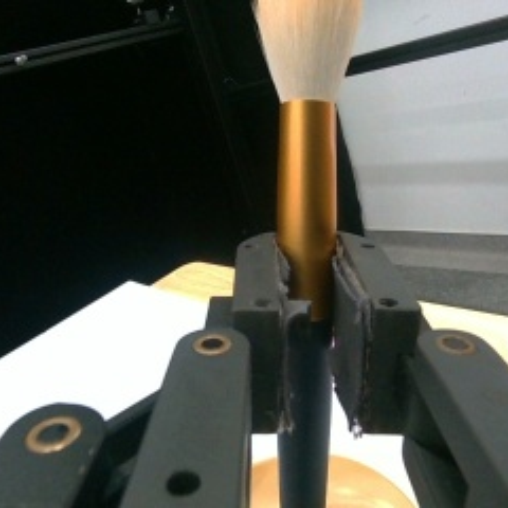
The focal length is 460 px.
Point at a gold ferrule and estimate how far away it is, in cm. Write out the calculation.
Pixel: (305, 159)
Edges: (278, 210), (335, 210)
Apparent size = 335 - 278 = 57 px
True size ≈ 1.2 cm
Depth = focal length × true size / apparent size = 460 × 1.2 / 57 = 9.7 cm
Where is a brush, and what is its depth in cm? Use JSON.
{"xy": [324, 39], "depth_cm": 8.8}
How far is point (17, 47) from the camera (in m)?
1.06
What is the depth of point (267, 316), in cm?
7.6
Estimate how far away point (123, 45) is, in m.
1.20
